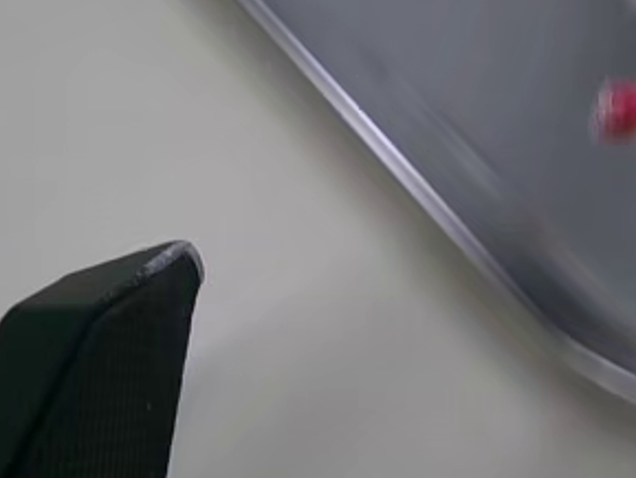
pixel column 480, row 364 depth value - 16 centimetres
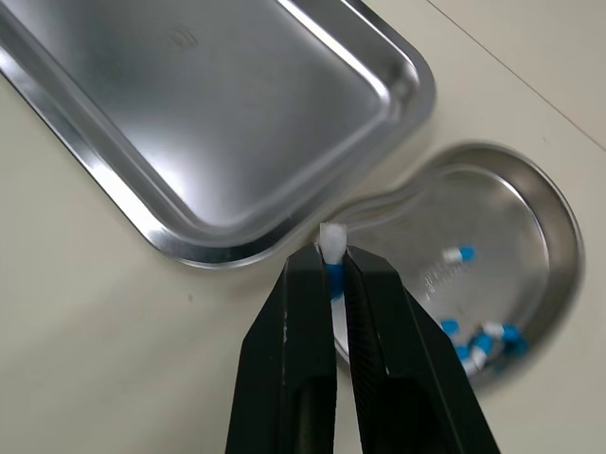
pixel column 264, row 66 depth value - 25 centimetres
